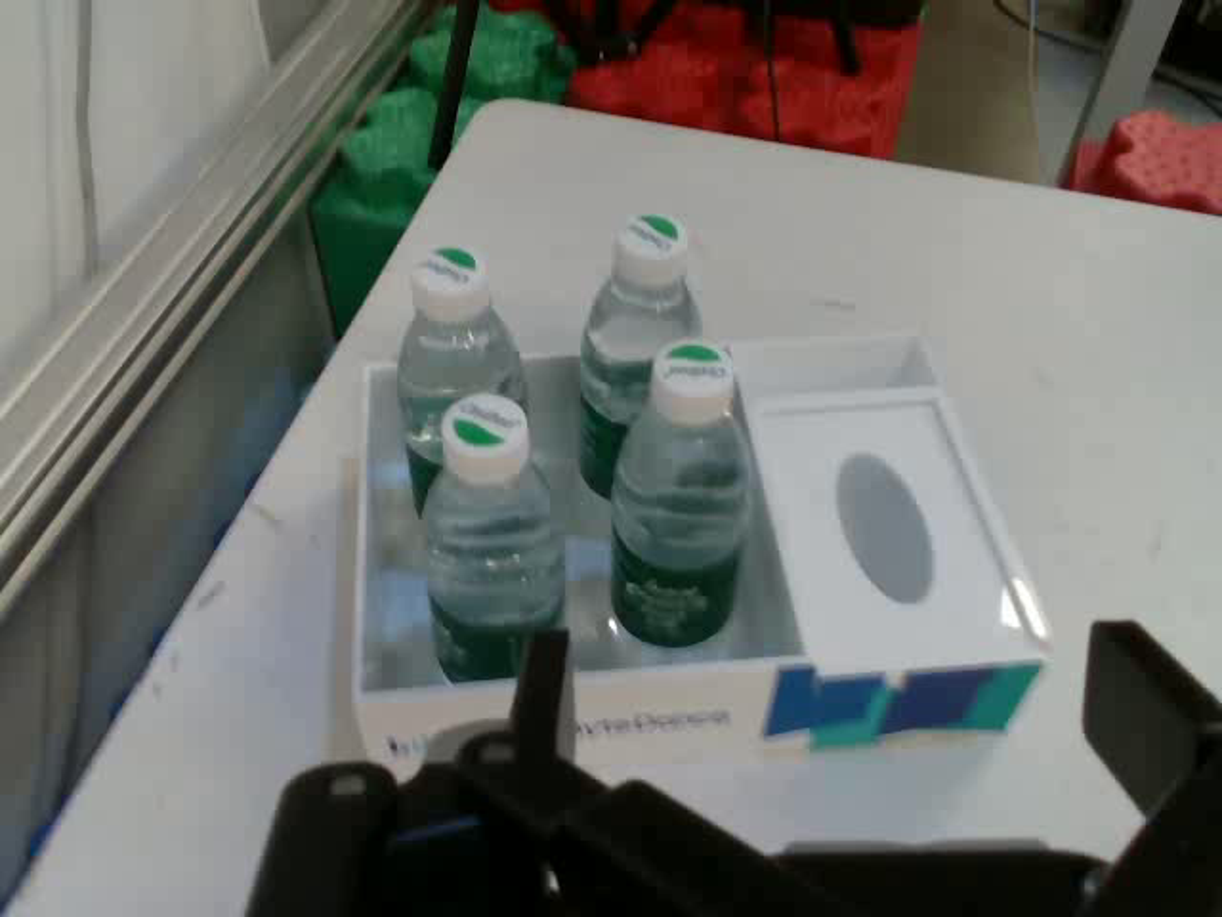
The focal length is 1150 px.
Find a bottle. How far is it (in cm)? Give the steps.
Pixel: (493, 549)
Edges: (425, 541), (557, 530)
Apparent span = √((557 - 425)² + (541 - 530)²) = 132 px
Physical span ≈ 5.3 cm
Depth = focal length · physical span / apparent span = 1150 · 5.3 / 132 = 46.2 cm
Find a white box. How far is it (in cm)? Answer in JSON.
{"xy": [909, 629], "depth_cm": 50.3}
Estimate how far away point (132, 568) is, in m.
0.931
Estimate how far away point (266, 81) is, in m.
0.953
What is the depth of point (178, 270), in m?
0.794
